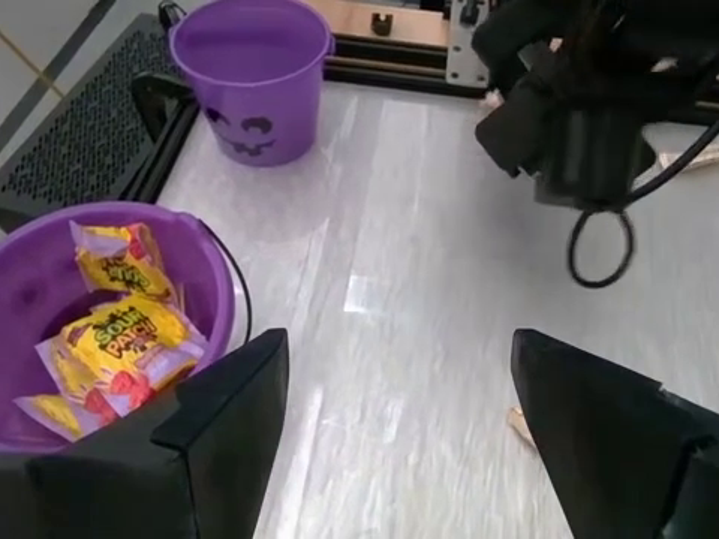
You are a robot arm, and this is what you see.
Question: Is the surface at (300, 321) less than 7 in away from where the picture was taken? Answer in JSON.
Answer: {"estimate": false}

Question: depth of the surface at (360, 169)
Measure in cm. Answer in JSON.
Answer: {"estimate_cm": 52.5}

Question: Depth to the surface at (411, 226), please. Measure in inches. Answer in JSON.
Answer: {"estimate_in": 19.1}

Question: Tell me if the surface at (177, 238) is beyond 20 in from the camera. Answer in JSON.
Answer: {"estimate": false}

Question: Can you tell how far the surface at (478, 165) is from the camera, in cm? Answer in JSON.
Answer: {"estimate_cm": 53.1}

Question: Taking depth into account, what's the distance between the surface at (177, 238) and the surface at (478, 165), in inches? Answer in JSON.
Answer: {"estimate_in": 13.4}

